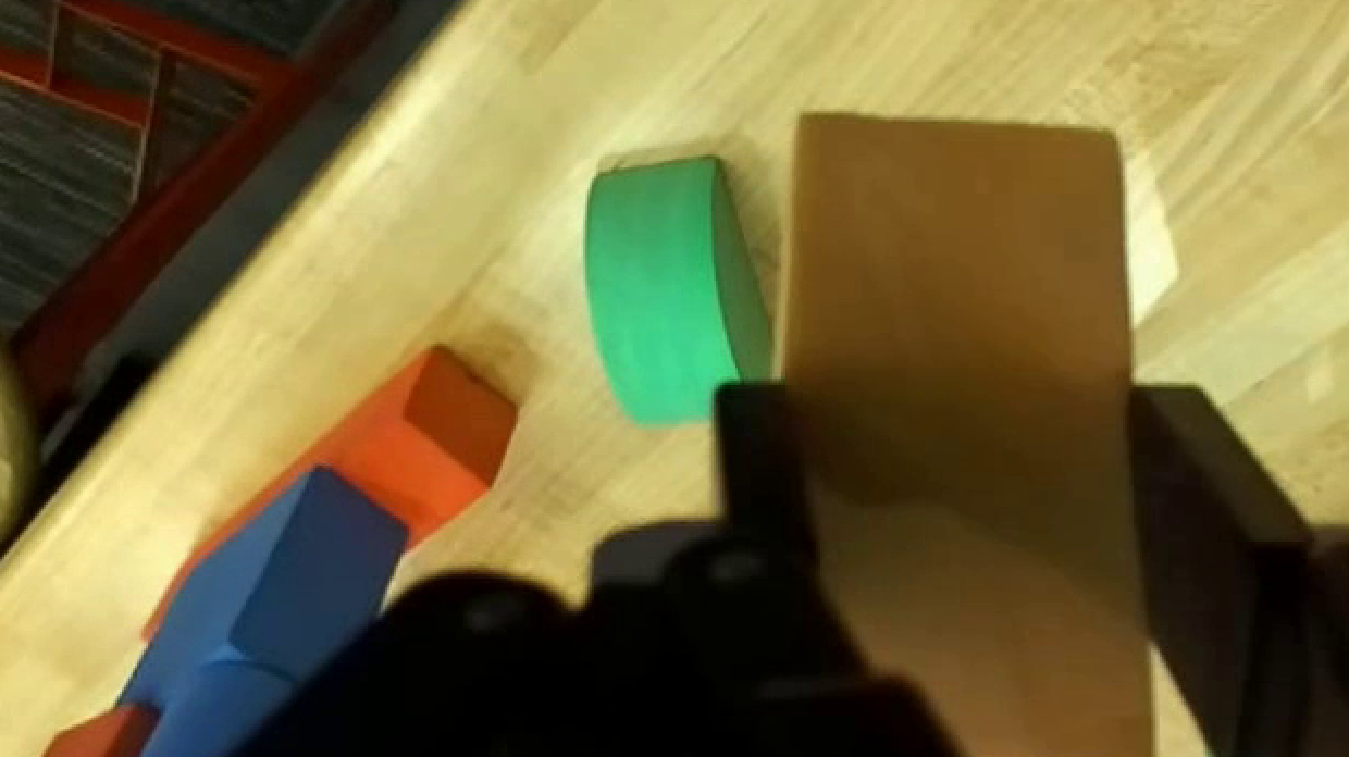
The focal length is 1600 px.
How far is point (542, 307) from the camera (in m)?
0.48
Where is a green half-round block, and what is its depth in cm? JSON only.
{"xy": [675, 301], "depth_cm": 42.2}
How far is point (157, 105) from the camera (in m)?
1.41
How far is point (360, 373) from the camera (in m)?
0.50
